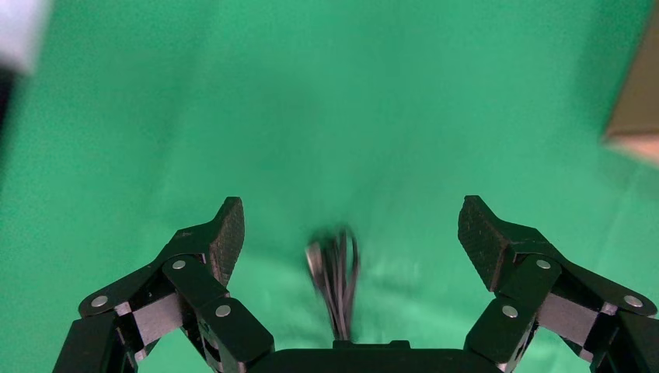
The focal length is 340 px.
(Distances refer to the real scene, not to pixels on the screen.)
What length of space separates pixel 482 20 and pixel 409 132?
0.094 m

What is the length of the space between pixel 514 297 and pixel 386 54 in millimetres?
185

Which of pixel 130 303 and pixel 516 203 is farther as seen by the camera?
pixel 516 203

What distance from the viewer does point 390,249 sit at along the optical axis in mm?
240

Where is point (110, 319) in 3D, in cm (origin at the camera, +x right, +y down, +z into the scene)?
(-5.3, 3.1, 8.0)

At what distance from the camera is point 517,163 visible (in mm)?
247

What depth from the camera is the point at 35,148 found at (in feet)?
0.654

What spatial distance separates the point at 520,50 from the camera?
0.790ft

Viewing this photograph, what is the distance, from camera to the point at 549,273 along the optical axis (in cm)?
9.4

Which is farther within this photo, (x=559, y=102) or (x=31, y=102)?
(x=559, y=102)

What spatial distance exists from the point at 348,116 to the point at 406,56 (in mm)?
58

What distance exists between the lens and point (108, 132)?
205mm

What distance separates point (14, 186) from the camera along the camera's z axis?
20.0 centimetres

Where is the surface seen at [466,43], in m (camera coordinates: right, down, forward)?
(0.094, -0.102, 0.234)

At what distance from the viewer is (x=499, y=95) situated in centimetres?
24.1

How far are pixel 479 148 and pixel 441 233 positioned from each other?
0.218ft

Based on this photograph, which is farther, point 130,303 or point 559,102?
point 559,102
